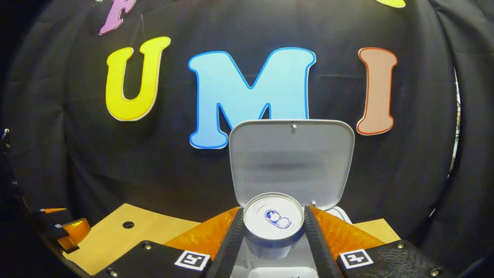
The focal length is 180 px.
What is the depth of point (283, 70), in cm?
42.8
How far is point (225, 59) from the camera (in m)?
0.428
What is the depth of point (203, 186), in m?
0.512
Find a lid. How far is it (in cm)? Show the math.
Position in the image: (290, 155)
Edges: (230, 160), (350, 165)
Span in pixels = sqrt((350 - 230)^2 + (165 - 160)^2) = 120 px
Real span: about 19.1 cm
Distance = focal length * real span / span in pixels = 180 * 19.1 / 120 = 28.7 cm
